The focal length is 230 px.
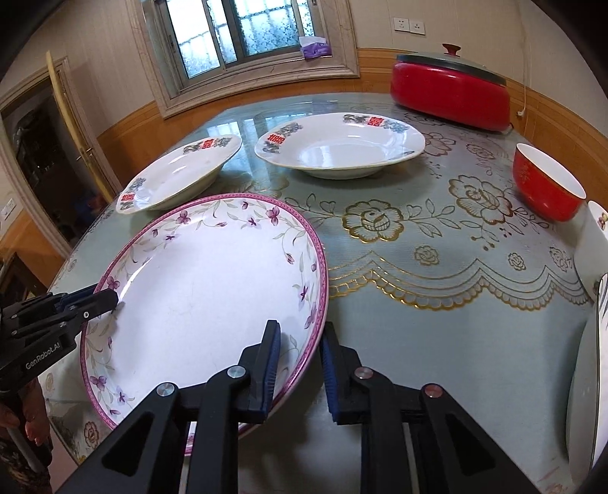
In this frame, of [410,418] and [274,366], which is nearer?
[410,418]

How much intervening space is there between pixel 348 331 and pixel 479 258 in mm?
131

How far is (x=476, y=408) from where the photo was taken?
0.089m

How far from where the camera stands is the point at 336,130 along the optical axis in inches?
11.94

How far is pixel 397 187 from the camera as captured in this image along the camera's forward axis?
22.9 cm

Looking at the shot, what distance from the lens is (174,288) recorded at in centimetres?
17.3

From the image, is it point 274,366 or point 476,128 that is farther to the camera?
point 476,128

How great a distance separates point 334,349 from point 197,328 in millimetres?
102

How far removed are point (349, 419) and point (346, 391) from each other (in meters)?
0.010

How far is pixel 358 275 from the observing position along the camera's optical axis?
6.56 inches

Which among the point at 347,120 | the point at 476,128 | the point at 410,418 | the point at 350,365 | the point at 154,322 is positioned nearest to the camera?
the point at 410,418

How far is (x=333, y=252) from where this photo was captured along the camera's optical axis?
0.184m

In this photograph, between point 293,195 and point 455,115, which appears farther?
point 455,115

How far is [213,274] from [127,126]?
7.235 ft

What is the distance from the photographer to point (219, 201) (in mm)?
204

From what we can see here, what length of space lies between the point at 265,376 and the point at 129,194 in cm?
33.5

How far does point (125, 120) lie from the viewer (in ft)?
4.257

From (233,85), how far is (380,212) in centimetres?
146.9

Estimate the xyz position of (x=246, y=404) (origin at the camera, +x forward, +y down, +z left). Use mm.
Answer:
(67, 46, 18)

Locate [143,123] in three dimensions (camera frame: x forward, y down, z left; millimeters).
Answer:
(1335, -1164, 1265)

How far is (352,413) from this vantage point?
0.063m

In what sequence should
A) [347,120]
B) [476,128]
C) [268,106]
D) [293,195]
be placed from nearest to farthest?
1. [293,195]
2. [347,120]
3. [476,128]
4. [268,106]

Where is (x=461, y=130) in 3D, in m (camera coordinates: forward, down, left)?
(0.338, -0.280, -0.336)
